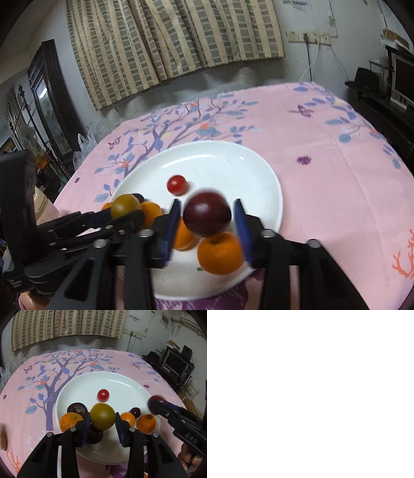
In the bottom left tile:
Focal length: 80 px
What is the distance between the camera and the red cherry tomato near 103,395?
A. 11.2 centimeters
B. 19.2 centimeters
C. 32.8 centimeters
B.
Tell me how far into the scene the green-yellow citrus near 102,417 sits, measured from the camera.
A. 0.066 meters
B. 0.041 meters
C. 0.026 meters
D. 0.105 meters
D.
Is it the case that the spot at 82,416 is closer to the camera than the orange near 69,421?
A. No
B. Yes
A.
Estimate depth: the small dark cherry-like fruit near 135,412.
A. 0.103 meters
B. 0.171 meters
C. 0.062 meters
B.
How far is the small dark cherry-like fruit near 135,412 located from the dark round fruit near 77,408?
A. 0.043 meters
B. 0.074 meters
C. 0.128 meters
C.
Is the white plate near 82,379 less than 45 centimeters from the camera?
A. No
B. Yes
B.
